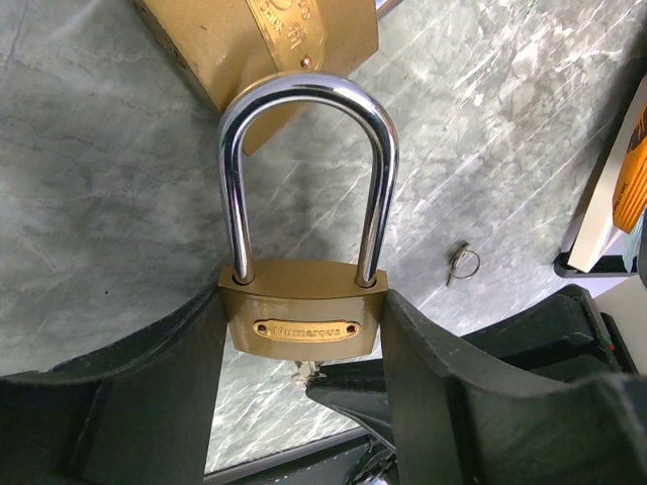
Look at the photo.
**Question:** So how far away from us is the spot at column 640, row 345 in this picture, in cm?
**Answer:** Approximately 14.7 centimeters

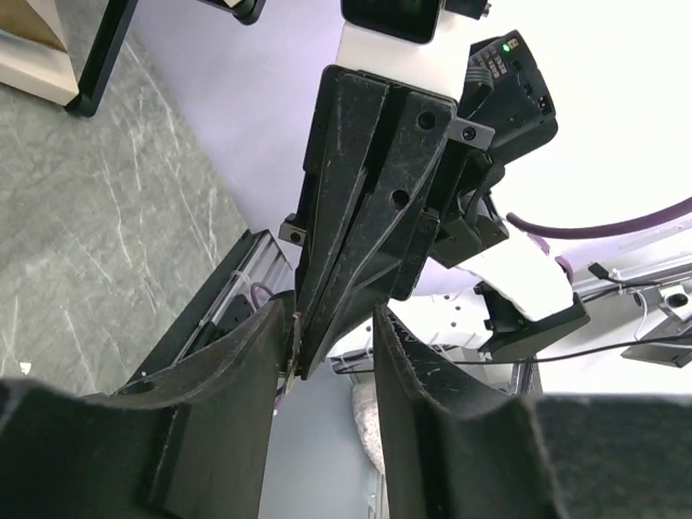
**Question:** So how far away from us is the spot at column 102, row 67 in this picture, in cm?
**Answer:** Approximately 42.6 centimeters

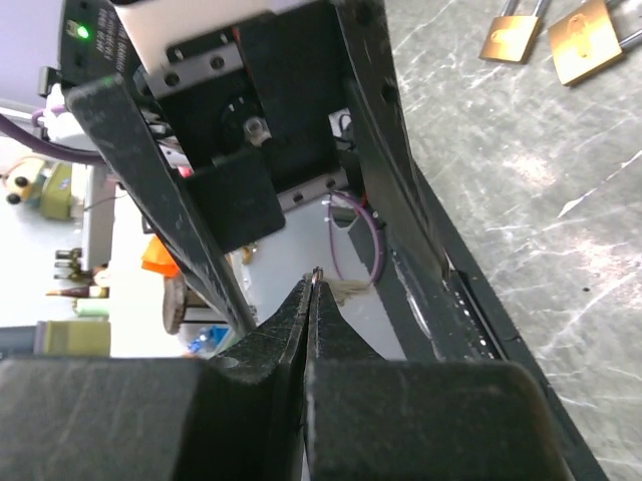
**Question:** So how far away from us is the spot at column 371, row 85 in this picture, in cm?
**Answer:** Approximately 16.4 centimeters

